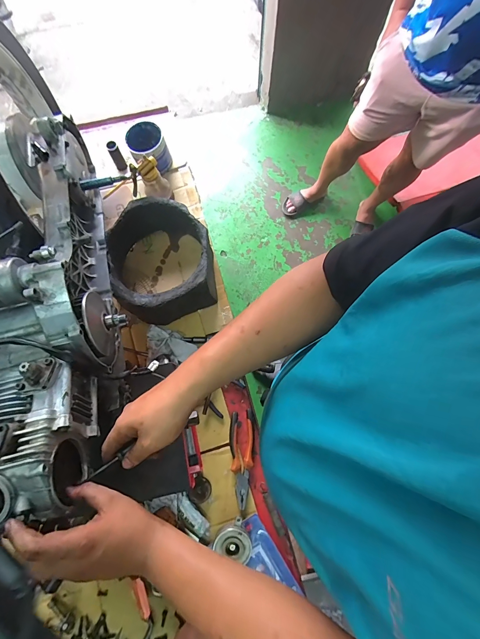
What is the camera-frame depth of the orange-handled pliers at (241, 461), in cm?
67.3
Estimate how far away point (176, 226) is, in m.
0.66
